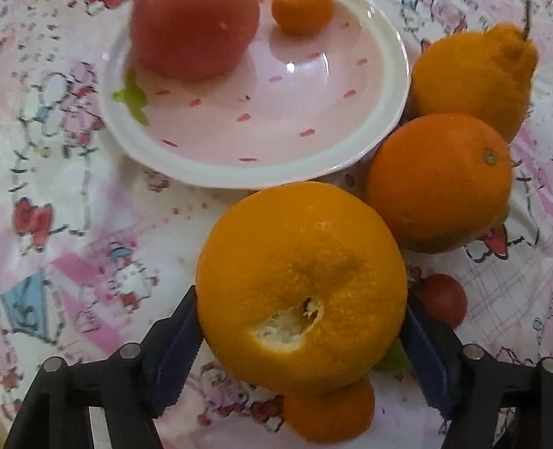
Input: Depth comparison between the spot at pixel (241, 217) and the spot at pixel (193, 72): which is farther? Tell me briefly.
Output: The spot at pixel (193, 72), by depth.
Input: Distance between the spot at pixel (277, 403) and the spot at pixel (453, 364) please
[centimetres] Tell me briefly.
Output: roughly 10.3 centimeters
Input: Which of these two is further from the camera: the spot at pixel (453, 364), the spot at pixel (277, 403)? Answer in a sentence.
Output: The spot at pixel (277, 403) is further away.
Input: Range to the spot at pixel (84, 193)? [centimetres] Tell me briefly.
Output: About 14.9 centimeters.
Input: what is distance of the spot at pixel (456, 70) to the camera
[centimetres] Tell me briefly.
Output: 12.4 centimeters from the camera.
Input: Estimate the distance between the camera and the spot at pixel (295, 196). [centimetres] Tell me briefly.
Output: Maybe 9.6 centimeters.
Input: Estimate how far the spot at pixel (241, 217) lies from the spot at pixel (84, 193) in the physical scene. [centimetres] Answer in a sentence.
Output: It comes to 11.7 centimeters.
